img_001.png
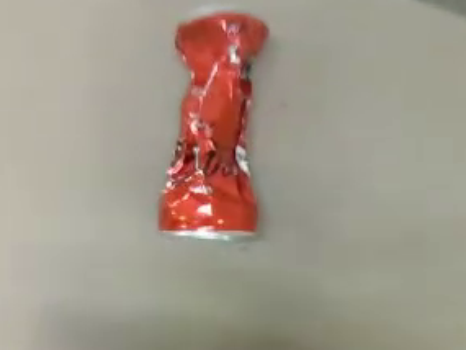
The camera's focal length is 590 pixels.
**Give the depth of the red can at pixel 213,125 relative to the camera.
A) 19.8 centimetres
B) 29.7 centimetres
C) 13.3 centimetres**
B

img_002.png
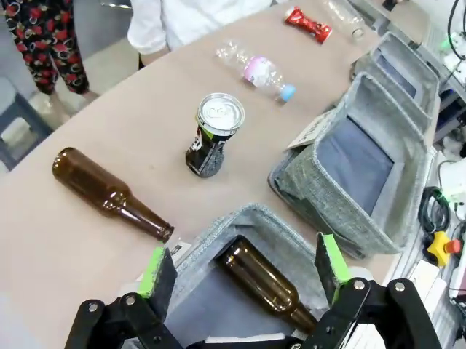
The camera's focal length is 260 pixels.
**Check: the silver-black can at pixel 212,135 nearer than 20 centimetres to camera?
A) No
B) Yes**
A

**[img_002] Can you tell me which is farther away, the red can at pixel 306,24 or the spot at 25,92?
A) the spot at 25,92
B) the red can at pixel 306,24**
A

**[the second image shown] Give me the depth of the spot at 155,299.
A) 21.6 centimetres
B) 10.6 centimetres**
B

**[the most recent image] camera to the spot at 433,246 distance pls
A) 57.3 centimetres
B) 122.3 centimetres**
A

